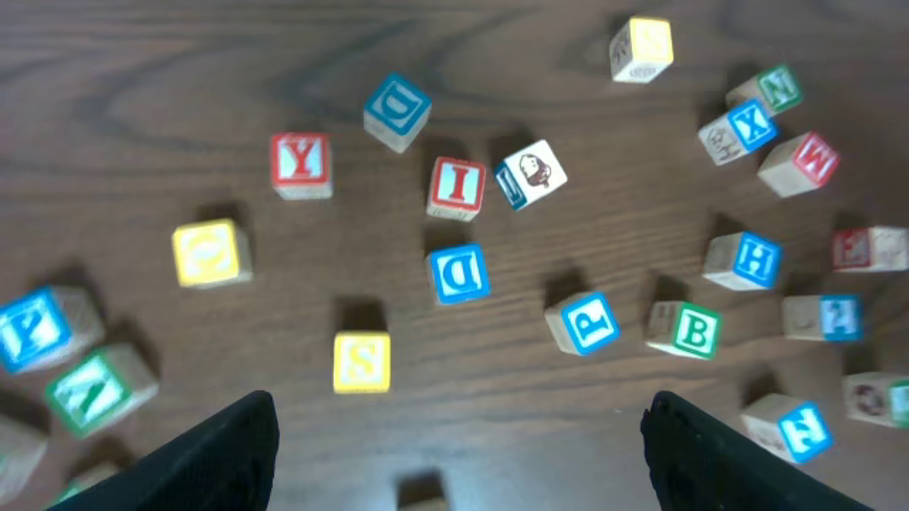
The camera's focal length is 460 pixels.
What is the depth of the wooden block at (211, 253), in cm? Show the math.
Physical span ≈ 3.5 cm
Edge pixels: (207, 221), (216, 286)
Span in pixels = √((216 − 207)² + (286 − 221)²) = 66 px
Distance from the camera = focal length × physical span ÷ span in pixels = 460 × 3.5 ÷ 66 = 24.4 cm
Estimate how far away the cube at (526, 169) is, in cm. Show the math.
Physical span ≈ 3.1 cm
Edge pixels: (517, 152), (541, 197)
Span in pixels = √((541 − 517)² + (197 − 152)²) = 51 px
Distance from the camera = focal length × physical span ÷ span in pixels = 460 × 3.1 ÷ 51 = 28.0 cm
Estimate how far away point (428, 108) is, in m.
0.277
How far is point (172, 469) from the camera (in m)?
0.067
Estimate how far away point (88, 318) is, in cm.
24.4
